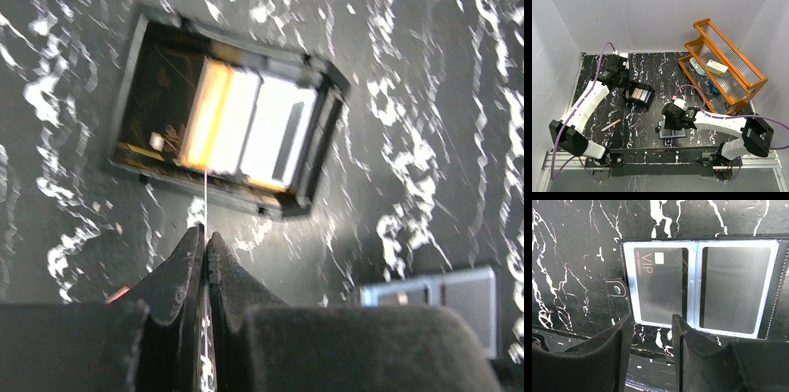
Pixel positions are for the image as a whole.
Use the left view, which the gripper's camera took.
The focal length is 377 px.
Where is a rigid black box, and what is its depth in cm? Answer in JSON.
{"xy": [144, 89], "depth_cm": 30.7}
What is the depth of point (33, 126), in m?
0.334
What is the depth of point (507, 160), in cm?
36.6
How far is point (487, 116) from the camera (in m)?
0.358
